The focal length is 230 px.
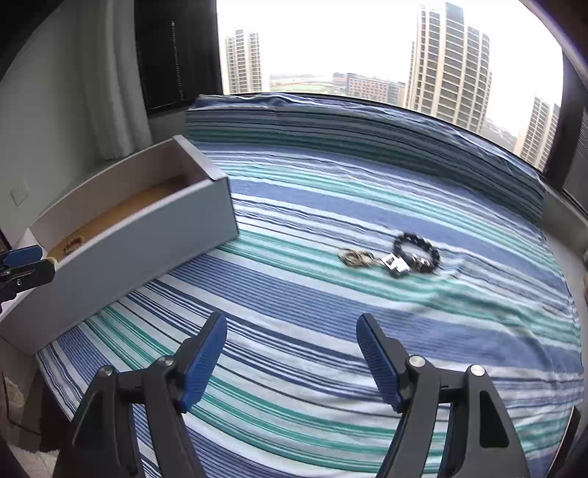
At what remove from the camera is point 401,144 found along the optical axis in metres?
0.472

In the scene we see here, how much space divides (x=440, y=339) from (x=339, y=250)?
0.179 m

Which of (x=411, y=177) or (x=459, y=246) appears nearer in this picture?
(x=459, y=246)

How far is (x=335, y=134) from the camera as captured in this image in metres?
0.519

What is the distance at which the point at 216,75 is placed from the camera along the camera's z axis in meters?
0.604

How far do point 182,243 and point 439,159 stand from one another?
587mm

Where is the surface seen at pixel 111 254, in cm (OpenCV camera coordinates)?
(-21.7, 0.3, 20.8)

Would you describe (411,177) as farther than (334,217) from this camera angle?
Yes

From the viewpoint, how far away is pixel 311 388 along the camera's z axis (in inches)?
6.55

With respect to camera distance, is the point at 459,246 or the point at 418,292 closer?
the point at 418,292

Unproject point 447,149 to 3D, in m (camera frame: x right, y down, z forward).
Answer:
(0.386, -0.257, 0.427)

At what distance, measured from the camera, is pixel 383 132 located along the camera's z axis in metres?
0.472

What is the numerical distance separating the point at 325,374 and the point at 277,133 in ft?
1.919

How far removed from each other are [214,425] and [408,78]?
853 millimetres

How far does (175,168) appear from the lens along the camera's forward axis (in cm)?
45.4

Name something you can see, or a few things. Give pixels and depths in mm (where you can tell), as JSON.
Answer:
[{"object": "striped bed cover", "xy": [330, 206], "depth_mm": 379}, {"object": "black bead bracelet", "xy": [416, 250]}, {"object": "small silver charm", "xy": [395, 265], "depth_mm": 280}]

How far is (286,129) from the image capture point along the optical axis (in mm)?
550

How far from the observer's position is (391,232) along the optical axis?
334 millimetres
